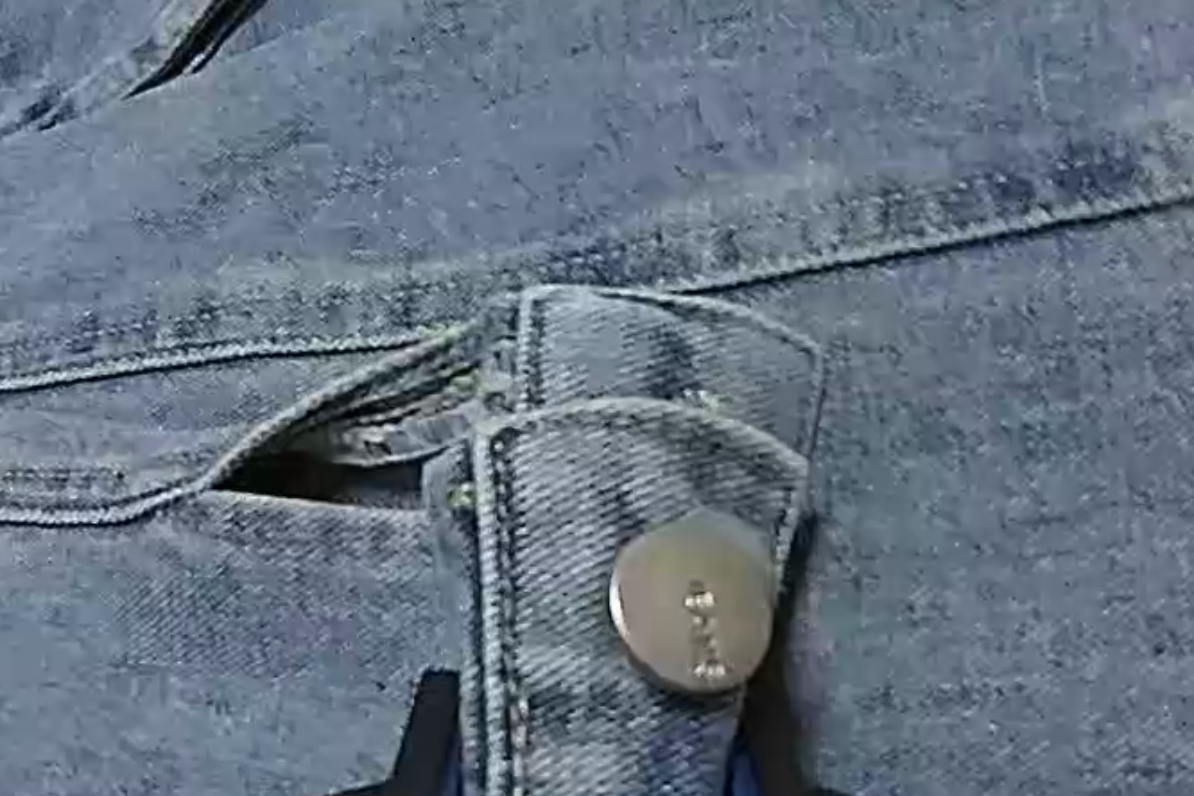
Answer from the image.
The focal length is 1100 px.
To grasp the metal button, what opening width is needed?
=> approx. 1.7 centimeters
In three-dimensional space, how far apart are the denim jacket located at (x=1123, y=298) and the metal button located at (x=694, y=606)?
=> approx. 6.4 centimeters
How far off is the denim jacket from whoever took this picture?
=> approx. 12.0 centimeters
